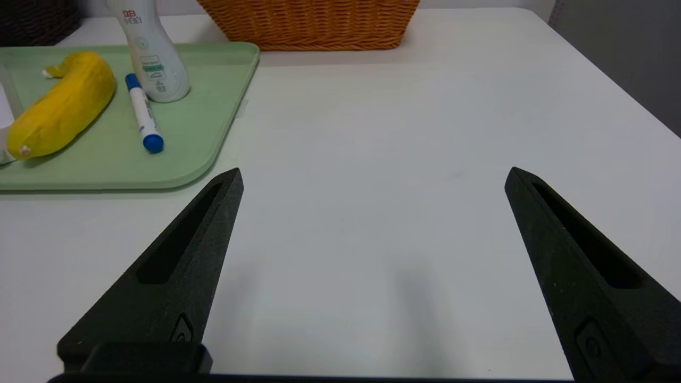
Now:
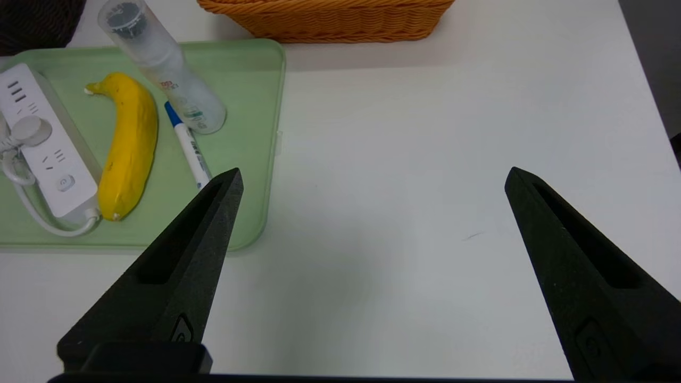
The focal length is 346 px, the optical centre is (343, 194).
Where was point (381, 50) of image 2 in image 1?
[352, 56]
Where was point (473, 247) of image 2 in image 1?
[460, 185]
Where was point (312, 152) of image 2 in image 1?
[277, 116]
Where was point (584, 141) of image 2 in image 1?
[558, 109]
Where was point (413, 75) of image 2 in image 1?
[383, 69]
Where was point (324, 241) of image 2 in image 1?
[280, 183]
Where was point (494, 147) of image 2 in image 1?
[469, 112]
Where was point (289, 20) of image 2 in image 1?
[266, 16]
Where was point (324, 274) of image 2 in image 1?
[277, 212]
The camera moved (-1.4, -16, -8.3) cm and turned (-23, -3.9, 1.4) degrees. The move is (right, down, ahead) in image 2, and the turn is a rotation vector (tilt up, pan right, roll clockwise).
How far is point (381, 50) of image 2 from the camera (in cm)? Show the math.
Same point in image 1: (352, 56)
Lens distortion: small
Corrected for the turn = (352, 56) rotated by (23, 3.9, -1.4) degrees = (376, -151)
Shift in y = -151 − 50 = -201 px
Pixels from centre = -151 − 194 = -345 px
Depth = (focal length × move down − pixels from centre × move ahead) / shift = (346 × (-16) − (-345) × (-8.3)) / (-201) = (-5536 − 2863.5) / (-201) = -8399.5 / (-201) = 41.8 cm
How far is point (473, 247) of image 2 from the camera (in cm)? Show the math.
Same point in image 1: (460, 185)
Lens distortion: small
Corrected for the turn = (460, 185) rotated by (23, 3.9, -1.4) degrees = (499, 30)
Shift in y = 30 − 247 = -217 px
Pixels from centre = 30 − 194 = -164 px
Depth = (focal length × move down − pixels from centre × move ahead) / shift = (346 × (-16) − (-164) × (-8.3)) / (-217) = (-5536 − 1361.2) / (-217) = -6897.2 / (-217) = 31.8 cm
